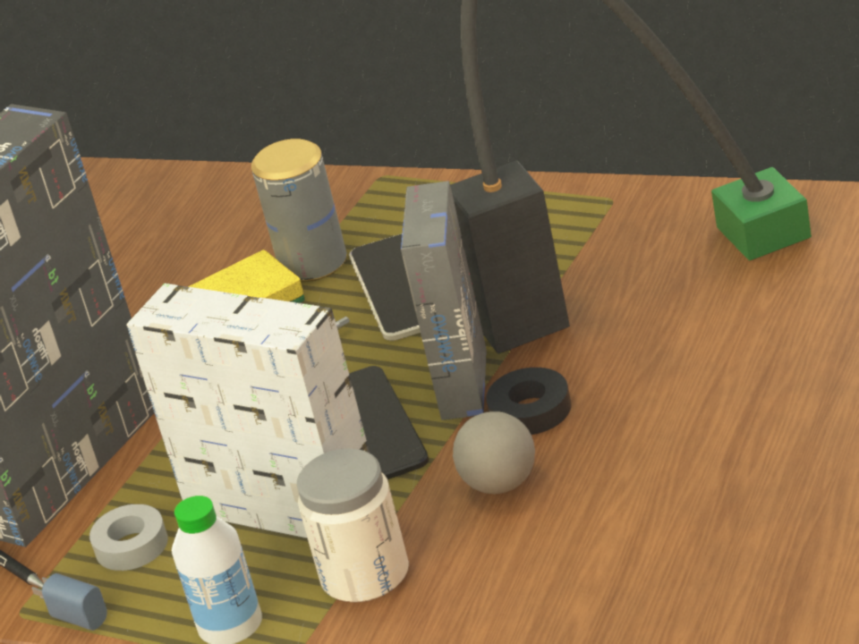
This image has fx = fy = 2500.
Taking depth into account, the jar at pixel <352, 525> and the ball at pixel <494, 453> are 0.15 meters apart.
The depth of the jar at pixel <352, 525> is 1.91 meters.
The vector from the spot at pixel <158, 436> to the spot at pixel <27, 156> has a length of 0.30 meters.
Measured point to point, the spot at pixel <388, 224> and the spot at pixel <493, 341> are 0.26 meters apart.
